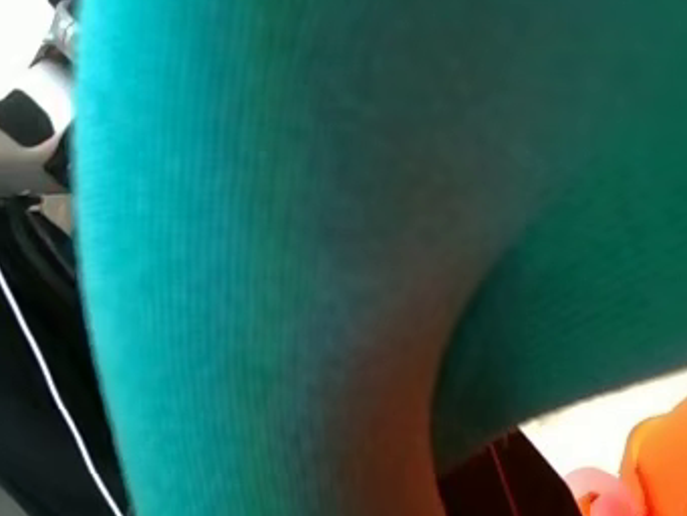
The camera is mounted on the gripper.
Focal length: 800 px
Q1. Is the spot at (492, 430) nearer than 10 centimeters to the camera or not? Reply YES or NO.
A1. YES

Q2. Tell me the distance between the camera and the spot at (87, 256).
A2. about 5.1 centimeters

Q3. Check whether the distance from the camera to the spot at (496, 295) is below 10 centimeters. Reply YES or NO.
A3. YES

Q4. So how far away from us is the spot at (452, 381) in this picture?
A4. about 6.0 centimeters

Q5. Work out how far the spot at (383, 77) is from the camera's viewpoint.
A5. about 5.1 centimeters

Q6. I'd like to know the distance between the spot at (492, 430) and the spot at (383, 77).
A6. about 2.9 centimeters

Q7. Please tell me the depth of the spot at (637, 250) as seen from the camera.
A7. about 5.9 centimeters

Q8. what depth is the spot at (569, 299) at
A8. about 6.0 centimeters

